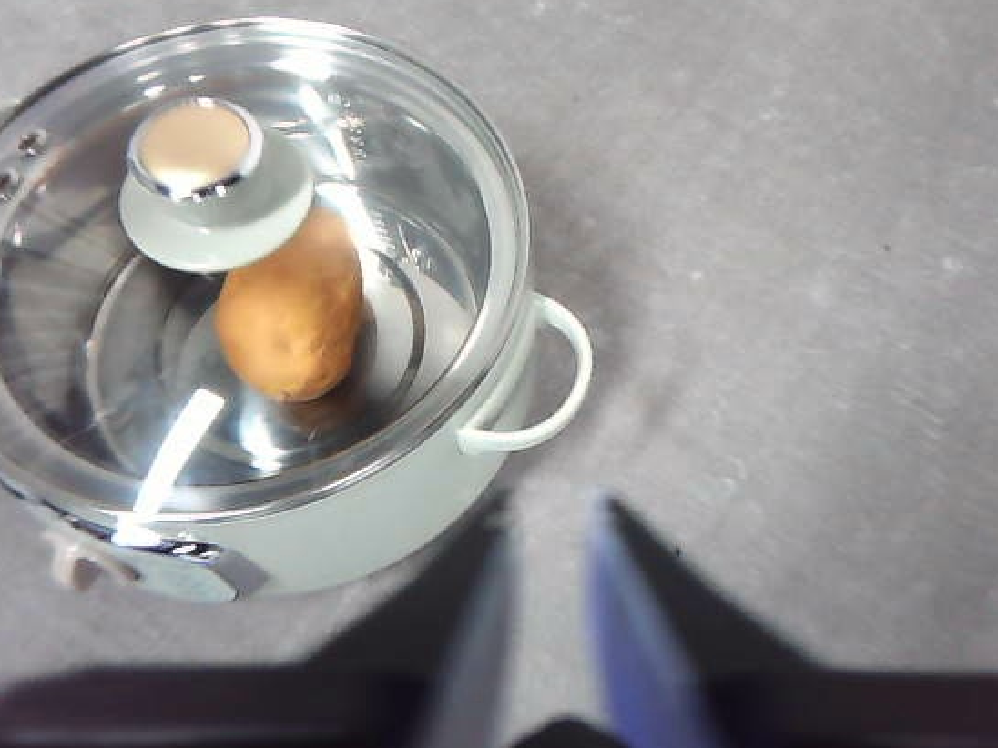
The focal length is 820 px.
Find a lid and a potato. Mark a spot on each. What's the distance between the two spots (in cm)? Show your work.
Lid: at (106, 403), depth ≈ 39.6 cm
Potato: at (292, 306), depth ≈ 36.1 cm
Difference across the image ≈ 10.9 cm
Depth difference = 39.6 - 36.1 = 3.5 cm
Straight-line distance = √(difference across the image² + depth difference²) = √(10.9² + 3.5²) = 11.4 cm
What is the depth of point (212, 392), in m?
0.412
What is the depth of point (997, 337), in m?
0.491
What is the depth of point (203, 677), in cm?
5.7
